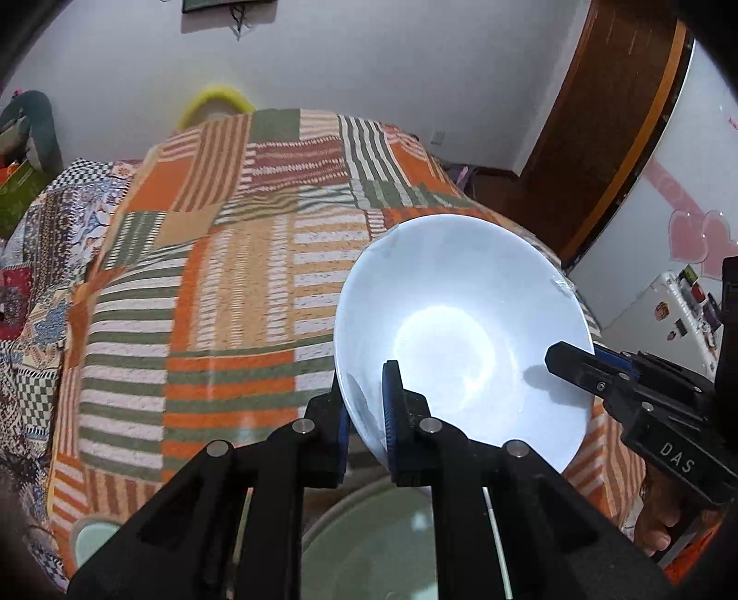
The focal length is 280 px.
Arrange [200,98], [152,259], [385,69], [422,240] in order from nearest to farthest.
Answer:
[422,240] → [152,259] → [200,98] → [385,69]

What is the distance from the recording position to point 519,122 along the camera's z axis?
5.161ft

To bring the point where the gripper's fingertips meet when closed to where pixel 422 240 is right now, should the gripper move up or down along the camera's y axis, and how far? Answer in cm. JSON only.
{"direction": "up", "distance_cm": 6.6}

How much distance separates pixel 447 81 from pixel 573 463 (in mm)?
1739

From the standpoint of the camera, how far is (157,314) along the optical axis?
21.4 cm

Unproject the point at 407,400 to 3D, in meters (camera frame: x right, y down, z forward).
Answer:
(0.013, 0.035, 0.091)

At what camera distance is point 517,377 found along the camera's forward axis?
0.499 ft

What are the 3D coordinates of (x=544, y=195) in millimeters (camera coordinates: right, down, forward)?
(1310, -771, 1733)

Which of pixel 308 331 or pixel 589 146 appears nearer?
pixel 308 331

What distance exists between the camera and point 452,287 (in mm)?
164

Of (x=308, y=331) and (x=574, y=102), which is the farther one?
(x=574, y=102)

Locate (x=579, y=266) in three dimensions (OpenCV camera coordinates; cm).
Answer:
(102.1, -15.7, 109.8)

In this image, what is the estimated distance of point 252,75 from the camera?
0.89 meters

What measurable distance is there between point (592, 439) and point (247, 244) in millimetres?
413

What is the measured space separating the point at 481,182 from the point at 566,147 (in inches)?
28.69

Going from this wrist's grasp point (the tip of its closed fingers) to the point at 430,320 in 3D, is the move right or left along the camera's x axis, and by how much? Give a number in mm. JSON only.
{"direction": "right", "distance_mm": 35}

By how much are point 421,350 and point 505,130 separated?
2.15 m

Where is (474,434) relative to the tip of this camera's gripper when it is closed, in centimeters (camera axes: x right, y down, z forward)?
(5.7, 3.9, 0.4)

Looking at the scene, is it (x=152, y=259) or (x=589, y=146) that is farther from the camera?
(x=589, y=146)

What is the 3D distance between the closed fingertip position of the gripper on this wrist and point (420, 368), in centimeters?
3.3

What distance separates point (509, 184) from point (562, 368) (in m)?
2.30

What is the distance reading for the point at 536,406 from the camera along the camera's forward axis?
13.6 cm

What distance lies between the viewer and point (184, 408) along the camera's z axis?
6.95 inches

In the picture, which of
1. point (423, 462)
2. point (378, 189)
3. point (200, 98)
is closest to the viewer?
point (423, 462)

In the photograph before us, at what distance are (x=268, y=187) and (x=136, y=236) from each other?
0.796 ft

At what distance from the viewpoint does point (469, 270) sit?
0.16m

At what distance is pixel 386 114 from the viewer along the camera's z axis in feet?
4.31
